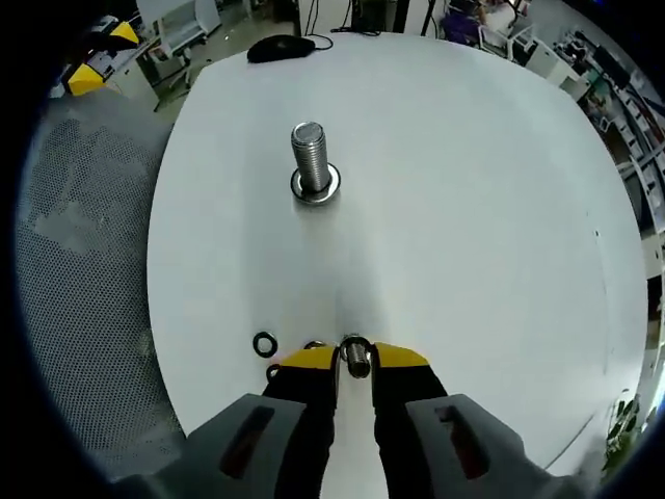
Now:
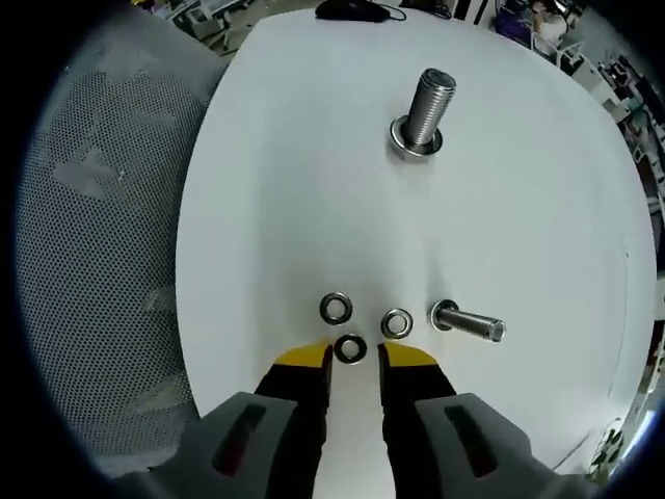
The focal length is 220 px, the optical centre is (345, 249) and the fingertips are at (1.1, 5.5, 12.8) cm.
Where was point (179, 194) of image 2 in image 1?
[145, 243]
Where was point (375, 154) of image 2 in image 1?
[286, 205]
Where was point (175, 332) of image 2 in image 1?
[156, 368]
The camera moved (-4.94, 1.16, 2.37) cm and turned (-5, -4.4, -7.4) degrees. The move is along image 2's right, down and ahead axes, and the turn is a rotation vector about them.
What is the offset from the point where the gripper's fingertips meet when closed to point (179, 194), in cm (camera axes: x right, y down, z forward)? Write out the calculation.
In image 1: (145, 243)
Lens distortion: too large to triangulate
Depth ~ 16.5 cm
Right of the camera ~ -16.2 cm
Down from the camera ~ -5.3 cm
Offset = (right, down, depth) - fingertips = (-16.2, -5.3, 16.5) - (1.1, 5.5, 12.8) = (-17.3, -10.8, 3.7) cm
Would closing now pinch that exact spot? no
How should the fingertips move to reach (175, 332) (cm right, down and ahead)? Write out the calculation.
In image 1: (156, 368)
Lens distortion: too large to triangulate
Depth ~ 13.8 cm
Right of the camera ~ -14.7 cm
Down from the camera ~ 7.2 cm
Offset = (right, down, depth) - fingertips = (-14.7, 7.2, 13.8) - (1.1, 5.5, 12.8) = (-15.8, 1.7, 1.0) cm
Would closing now pinch that exact spot? no
